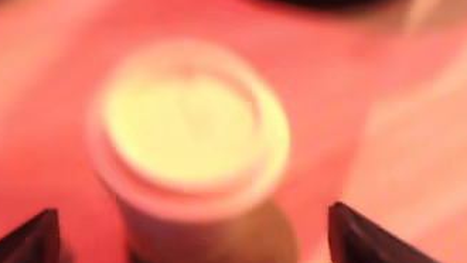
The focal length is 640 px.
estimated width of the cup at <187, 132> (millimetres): 36
